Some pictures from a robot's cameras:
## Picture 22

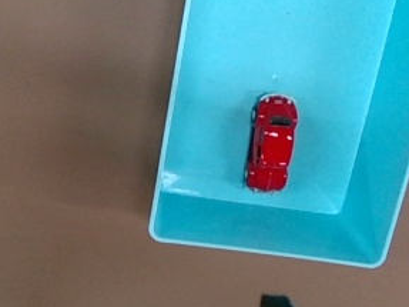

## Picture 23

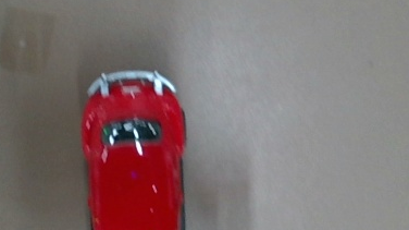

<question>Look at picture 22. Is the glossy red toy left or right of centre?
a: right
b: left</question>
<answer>a</answer>
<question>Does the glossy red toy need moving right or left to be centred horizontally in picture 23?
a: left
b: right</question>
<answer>b</answer>
